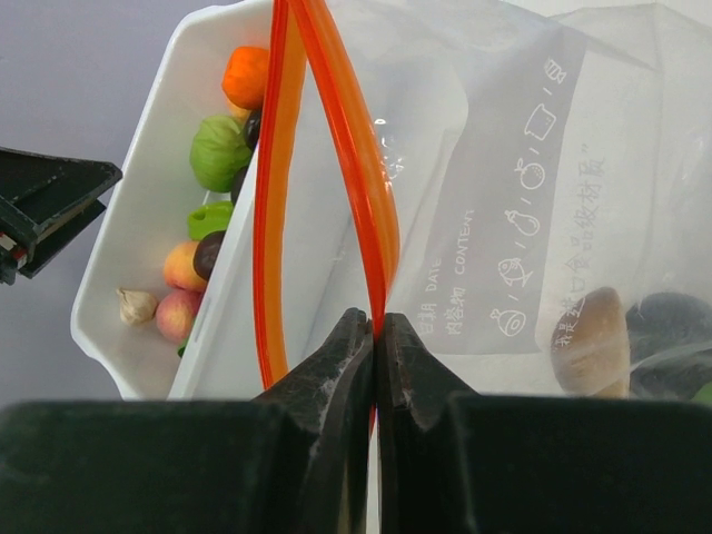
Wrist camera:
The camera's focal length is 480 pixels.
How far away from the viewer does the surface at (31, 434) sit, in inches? 1.4 in.
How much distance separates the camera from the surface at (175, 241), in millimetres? 669 mm.
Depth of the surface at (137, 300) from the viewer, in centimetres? 60.9 cm.
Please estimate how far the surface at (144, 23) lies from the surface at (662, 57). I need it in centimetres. 68.8 cm.
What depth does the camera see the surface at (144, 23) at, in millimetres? 717 mm.
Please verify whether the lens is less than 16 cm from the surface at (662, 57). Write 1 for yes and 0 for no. 0
